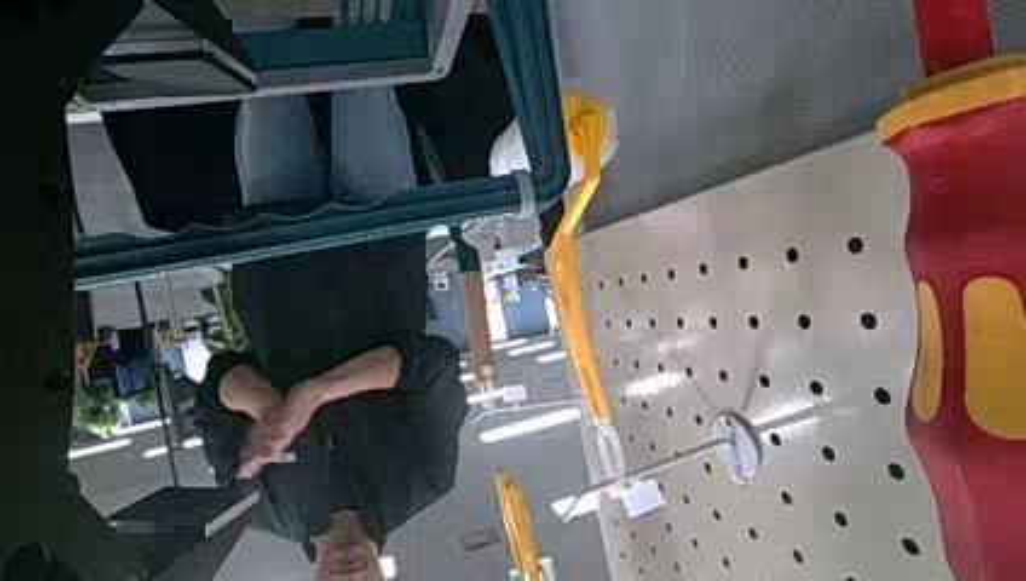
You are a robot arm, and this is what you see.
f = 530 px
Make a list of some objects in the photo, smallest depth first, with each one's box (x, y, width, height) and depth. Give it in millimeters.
- teal plastic basket: [75, 0, 494, 290]; 175 mm
- white pegboard: [578, 136, 373, 445]; 231 mm
- metal pegboard hook: [557, 412, 208, 111]; 272 mm

